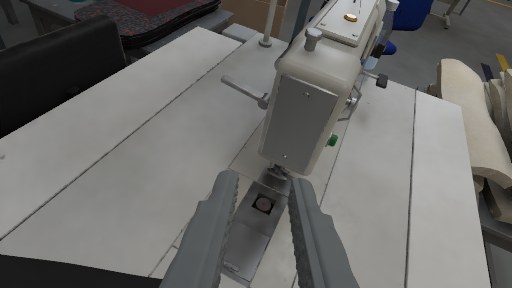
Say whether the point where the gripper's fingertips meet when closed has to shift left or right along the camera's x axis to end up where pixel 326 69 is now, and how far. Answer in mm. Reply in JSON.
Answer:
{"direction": "right", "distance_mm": 78}

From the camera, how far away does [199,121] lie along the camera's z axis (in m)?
0.623

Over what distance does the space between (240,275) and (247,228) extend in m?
0.074

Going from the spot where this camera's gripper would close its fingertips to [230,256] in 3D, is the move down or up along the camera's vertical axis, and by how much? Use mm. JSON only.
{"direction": "down", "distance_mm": 139}

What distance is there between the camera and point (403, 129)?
0.733 metres

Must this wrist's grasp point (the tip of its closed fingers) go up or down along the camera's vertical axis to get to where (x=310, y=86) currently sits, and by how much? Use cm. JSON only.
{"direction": "up", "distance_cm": 9.2}

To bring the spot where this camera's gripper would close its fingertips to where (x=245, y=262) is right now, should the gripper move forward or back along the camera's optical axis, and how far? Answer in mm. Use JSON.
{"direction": "forward", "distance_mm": 260}

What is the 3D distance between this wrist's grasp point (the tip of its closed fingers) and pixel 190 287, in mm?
90

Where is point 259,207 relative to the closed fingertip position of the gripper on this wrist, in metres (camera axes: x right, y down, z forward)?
(0.002, 0.084, 0.337)

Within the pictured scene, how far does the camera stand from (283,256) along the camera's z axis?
44.3cm

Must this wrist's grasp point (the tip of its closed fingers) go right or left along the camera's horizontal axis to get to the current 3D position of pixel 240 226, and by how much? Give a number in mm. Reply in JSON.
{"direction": "left", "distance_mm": 29}

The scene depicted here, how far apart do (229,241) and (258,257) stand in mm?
49

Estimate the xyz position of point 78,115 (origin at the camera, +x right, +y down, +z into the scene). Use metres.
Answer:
(-0.346, -0.056, 0.575)

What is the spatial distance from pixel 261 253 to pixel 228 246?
5.0 centimetres

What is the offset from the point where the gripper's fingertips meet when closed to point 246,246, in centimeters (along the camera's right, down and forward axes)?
(-1.9, 12.9, 27.7)

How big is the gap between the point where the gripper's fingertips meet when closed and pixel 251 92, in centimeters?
27.0

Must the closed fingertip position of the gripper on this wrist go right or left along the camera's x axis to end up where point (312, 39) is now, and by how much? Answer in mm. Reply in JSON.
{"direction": "right", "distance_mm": 63}

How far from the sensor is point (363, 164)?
61.7 centimetres

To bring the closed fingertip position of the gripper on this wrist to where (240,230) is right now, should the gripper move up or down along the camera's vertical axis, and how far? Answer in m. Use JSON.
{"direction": "down", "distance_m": 0.110}

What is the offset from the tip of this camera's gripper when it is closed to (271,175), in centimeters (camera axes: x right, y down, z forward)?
(2.5, 3.4, 38.5)
